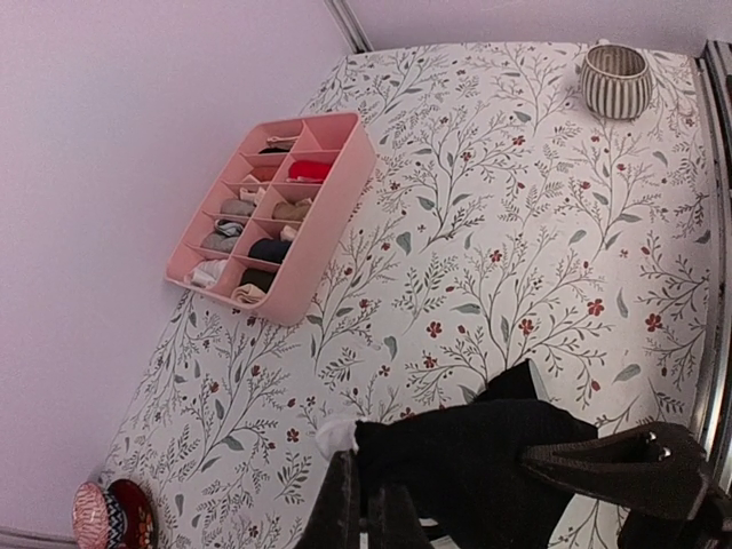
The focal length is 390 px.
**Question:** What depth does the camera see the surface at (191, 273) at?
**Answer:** Roughly 0.528 m from the viewpoint.

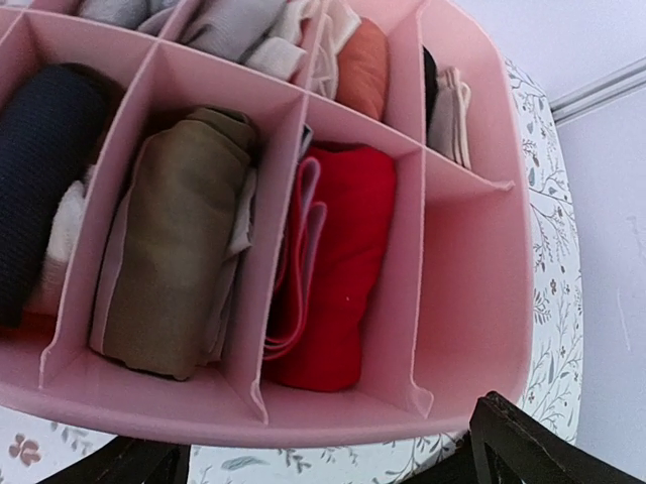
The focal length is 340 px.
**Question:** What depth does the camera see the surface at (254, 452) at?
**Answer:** Roughly 0.150 m from the viewpoint.

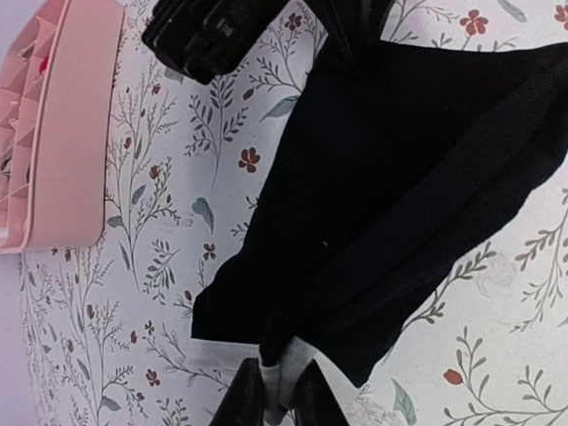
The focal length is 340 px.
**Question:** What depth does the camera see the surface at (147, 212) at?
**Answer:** Roughly 0.262 m from the viewpoint.

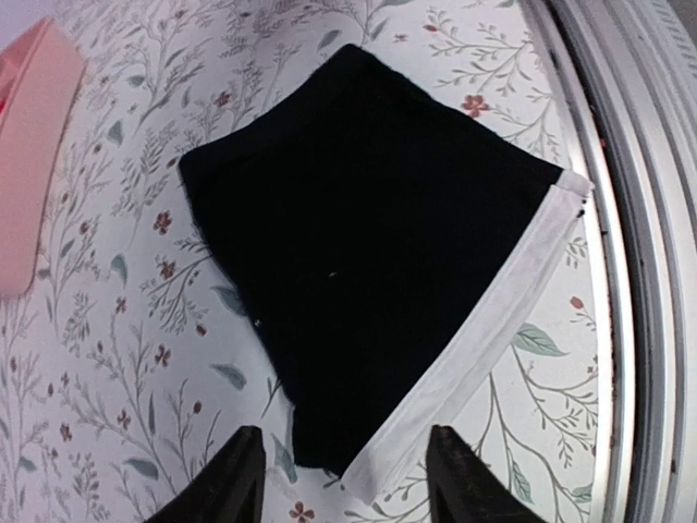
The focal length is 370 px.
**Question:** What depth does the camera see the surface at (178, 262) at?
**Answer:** Roughly 0.233 m from the viewpoint.

